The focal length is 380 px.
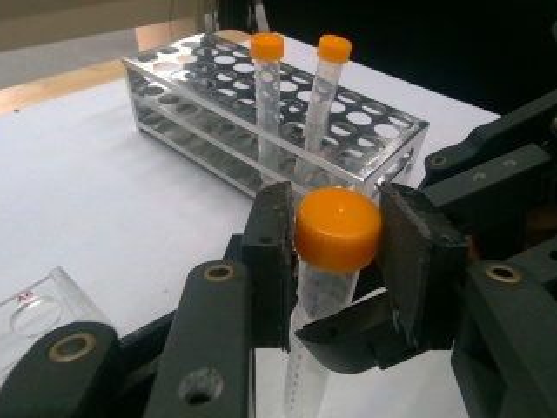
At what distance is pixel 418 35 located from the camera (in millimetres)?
1056

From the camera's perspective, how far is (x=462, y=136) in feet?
1.348

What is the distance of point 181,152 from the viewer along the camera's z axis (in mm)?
355

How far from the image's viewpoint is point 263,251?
0.249 ft

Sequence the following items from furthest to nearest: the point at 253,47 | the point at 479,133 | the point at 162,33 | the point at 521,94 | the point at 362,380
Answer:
1. the point at 162,33
2. the point at 521,94
3. the point at 253,47
4. the point at 362,380
5. the point at 479,133

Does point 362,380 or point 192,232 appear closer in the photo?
point 362,380

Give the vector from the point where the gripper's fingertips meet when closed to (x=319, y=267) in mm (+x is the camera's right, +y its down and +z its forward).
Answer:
(-5, 13, -14)

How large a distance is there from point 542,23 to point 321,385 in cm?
102.4

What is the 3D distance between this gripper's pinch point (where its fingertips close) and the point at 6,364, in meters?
0.126

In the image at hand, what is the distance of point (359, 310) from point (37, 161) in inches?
13.13

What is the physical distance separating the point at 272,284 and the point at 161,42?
208.5 cm

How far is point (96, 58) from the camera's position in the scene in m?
2.124

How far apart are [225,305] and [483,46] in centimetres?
111.8

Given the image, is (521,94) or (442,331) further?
(521,94)

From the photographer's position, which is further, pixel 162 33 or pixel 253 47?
pixel 162 33

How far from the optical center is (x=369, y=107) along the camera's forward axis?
29.4 centimetres

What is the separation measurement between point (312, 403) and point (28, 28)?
5.403 ft

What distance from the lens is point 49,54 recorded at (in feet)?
6.954

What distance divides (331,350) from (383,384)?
0.422 feet

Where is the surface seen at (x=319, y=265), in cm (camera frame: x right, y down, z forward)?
(1.1, 1.4, 9.6)

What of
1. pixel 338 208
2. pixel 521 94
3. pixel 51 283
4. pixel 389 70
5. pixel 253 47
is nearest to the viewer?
pixel 338 208

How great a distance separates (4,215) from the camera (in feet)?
0.937

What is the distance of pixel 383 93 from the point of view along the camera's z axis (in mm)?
477

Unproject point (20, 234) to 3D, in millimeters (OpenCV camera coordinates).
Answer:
(-181, 18, 273)

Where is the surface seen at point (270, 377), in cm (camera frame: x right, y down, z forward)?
(-0.4, 9.3, 20.8)

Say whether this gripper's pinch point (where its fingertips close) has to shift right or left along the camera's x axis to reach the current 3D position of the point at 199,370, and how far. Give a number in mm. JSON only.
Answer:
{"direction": "left", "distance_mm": 26}

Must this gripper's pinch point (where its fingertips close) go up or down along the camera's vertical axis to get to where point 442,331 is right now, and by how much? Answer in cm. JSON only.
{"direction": "down", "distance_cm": 2.4}
